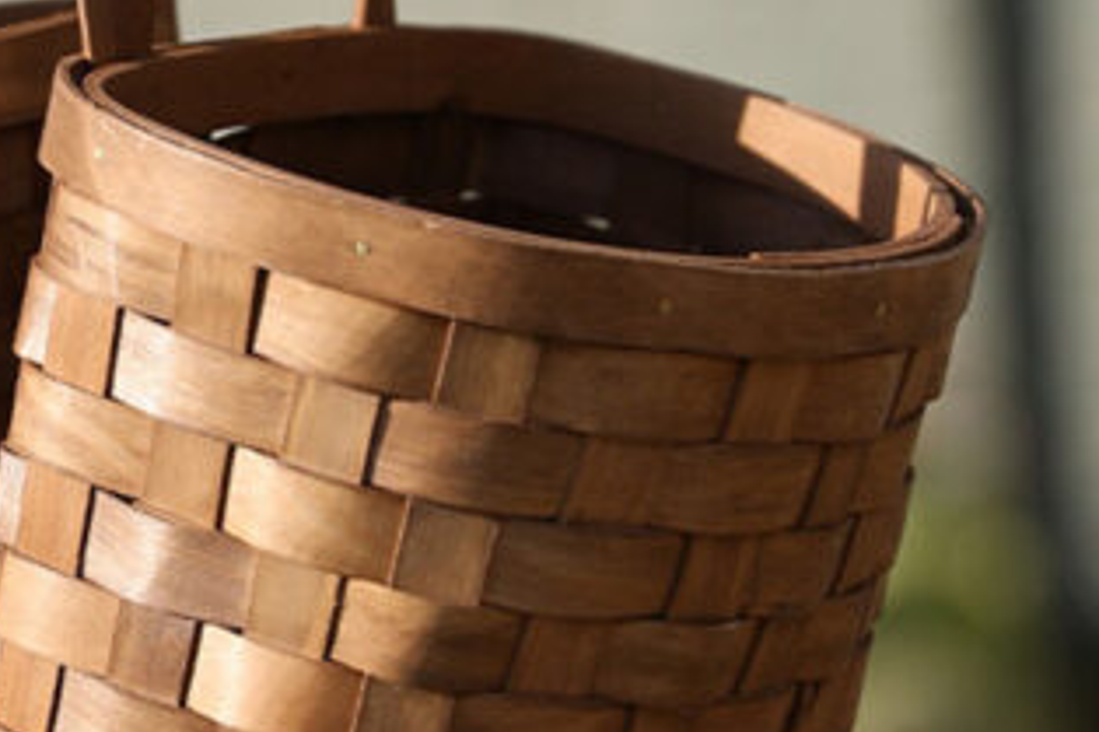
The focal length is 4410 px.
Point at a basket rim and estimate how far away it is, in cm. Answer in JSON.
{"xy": [484, 250], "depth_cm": 70.6}
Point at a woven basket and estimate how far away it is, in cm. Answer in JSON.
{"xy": [411, 642], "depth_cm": 72.6}
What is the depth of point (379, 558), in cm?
72.3
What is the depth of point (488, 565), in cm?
72.2
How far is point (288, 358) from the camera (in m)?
0.720
